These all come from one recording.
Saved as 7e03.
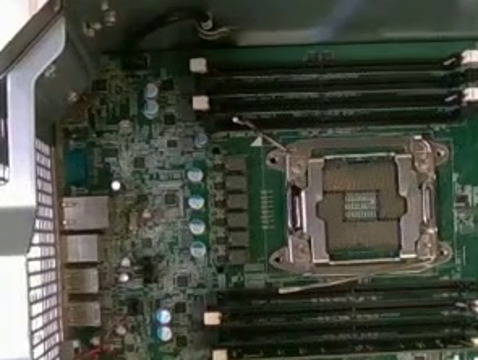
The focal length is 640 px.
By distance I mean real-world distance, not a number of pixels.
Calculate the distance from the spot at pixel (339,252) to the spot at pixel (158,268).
10.1 centimetres.
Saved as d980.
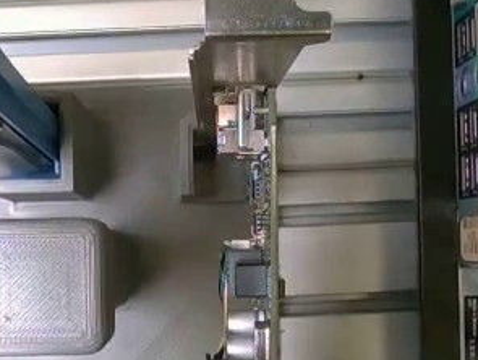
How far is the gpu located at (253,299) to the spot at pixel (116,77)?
14.6 centimetres.
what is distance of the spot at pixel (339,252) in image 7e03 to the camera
35.7 centimetres.
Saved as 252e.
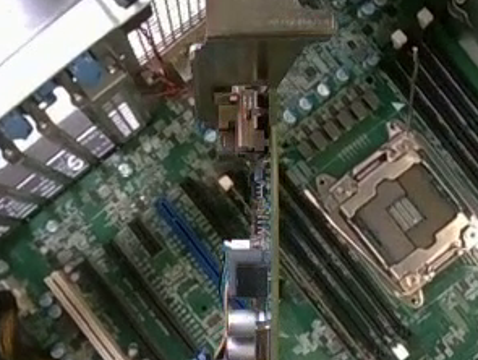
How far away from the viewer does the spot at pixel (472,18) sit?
40.0 centimetres.
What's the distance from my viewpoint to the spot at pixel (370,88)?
41.1 centimetres.
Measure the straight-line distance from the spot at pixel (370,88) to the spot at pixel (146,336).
20.6 centimetres.
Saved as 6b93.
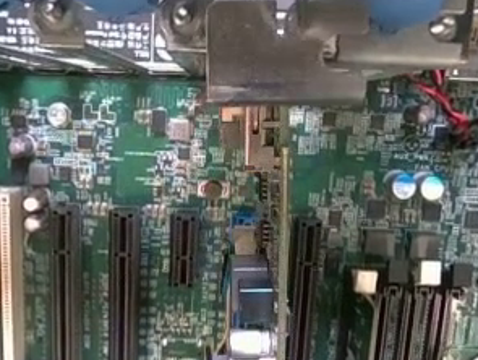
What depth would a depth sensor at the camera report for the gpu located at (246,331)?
15.2 centimetres.
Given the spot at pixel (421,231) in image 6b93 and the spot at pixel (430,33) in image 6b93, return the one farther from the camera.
The spot at pixel (421,231) in image 6b93.
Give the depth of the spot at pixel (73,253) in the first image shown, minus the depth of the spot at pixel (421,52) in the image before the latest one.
-9.4 centimetres.
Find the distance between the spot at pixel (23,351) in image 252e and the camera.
36.4 centimetres.
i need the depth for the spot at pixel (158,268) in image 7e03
35.0 centimetres.
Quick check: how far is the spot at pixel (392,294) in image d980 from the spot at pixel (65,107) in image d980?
15.6 centimetres.
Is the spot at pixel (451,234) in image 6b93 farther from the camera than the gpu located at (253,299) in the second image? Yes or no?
Yes.
